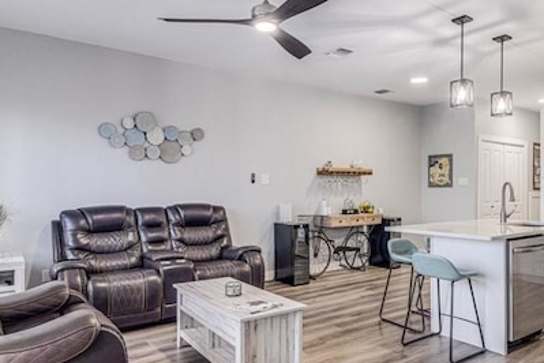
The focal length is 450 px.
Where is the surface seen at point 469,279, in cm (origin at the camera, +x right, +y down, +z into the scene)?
(155, 77, 344)

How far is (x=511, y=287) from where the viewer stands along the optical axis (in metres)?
3.24

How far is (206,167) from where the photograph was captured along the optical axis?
551 cm

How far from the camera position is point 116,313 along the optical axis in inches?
150

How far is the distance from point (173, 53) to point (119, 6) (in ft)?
4.27

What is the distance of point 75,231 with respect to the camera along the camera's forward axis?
4.23m

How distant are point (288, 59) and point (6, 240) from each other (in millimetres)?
3443

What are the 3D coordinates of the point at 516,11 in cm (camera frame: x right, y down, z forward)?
(205, -142, 373)

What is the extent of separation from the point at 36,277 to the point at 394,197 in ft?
17.8

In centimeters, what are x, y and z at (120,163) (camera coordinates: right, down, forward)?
(-165, -20, 493)

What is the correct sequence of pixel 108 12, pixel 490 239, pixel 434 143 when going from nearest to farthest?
pixel 490 239 → pixel 108 12 → pixel 434 143

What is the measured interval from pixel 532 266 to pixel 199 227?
326 cm

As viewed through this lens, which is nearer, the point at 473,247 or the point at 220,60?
the point at 473,247

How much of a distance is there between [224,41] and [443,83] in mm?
3369

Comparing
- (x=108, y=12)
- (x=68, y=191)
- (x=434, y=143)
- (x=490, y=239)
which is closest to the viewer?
(x=490, y=239)

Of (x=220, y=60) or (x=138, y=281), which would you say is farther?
(x=220, y=60)

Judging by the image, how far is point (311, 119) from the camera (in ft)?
21.4

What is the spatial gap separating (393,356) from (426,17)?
2.82 m

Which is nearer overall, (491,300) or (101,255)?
(491,300)

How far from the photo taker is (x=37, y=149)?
4.47 meters

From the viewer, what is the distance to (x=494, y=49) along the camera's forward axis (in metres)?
4.78

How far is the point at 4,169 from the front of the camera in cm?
430

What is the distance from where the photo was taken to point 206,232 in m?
4.99
